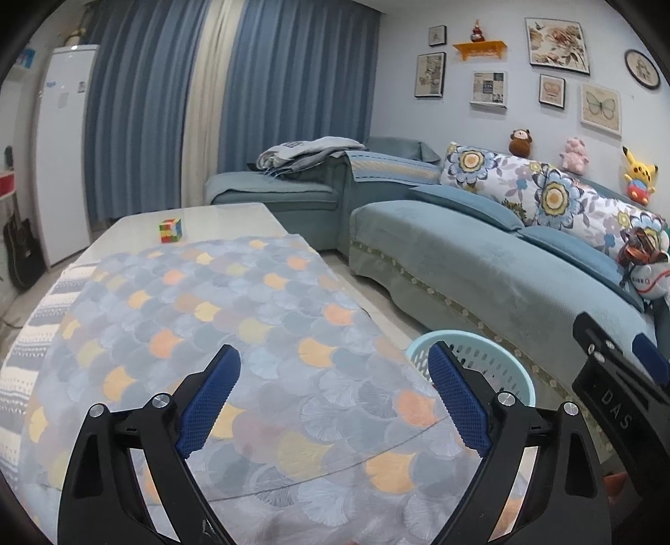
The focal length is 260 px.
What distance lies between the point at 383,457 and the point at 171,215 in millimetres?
1054

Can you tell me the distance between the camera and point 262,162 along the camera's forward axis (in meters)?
1.547

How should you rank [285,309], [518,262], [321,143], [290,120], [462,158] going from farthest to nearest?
[290,120] > [321,143] > [462,158] > [518,262] > [285,309]

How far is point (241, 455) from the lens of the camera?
18.1cm

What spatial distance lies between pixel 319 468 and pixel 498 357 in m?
0.441

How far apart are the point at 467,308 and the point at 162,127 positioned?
2.379 meters

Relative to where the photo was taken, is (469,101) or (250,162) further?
(250,162)

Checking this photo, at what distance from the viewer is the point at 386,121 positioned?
85.39 inches

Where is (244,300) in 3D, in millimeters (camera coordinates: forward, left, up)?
(407, 150, -38)

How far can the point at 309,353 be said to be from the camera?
31.8cm

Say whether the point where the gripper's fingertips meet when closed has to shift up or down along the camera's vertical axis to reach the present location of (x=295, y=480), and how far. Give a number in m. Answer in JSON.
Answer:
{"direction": "down", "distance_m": 0.137}

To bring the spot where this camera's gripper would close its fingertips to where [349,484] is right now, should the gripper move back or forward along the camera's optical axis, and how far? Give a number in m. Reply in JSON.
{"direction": "forward", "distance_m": 0.037}

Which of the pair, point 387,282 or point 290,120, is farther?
point 290,120

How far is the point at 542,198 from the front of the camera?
919 millimetres

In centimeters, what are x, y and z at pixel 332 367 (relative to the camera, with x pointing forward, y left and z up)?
(29.9, 0.3, -10.8)

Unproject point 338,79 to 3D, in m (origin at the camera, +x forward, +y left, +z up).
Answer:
(2.004, -0.039, 1.957)

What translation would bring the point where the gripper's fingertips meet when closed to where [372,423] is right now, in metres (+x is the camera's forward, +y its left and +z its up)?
(0.099, -0.038, -0.112)

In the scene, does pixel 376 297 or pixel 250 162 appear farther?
pixel 250 162

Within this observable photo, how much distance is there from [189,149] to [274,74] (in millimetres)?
1001

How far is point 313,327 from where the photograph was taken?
0.366m

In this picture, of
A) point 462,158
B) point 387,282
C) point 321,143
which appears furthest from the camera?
point 321,143

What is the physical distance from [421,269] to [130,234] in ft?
3.501

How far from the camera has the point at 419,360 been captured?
18.72 inches

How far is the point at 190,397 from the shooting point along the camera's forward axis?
7.0 centimetres

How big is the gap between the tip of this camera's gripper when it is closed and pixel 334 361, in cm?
19.1

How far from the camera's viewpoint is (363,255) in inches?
50.63

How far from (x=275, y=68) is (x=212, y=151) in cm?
95.7
